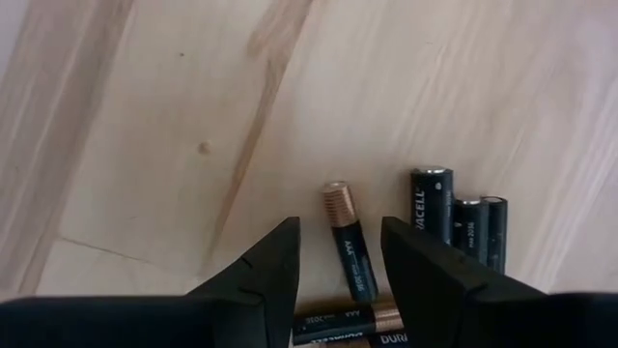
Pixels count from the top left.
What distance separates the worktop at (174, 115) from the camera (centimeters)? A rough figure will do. 9
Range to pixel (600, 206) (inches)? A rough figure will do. 5
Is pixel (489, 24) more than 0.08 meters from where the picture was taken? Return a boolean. True
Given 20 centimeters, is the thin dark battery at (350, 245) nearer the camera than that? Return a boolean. True
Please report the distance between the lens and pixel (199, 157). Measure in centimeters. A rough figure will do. 10
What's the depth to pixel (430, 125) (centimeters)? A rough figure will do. 11
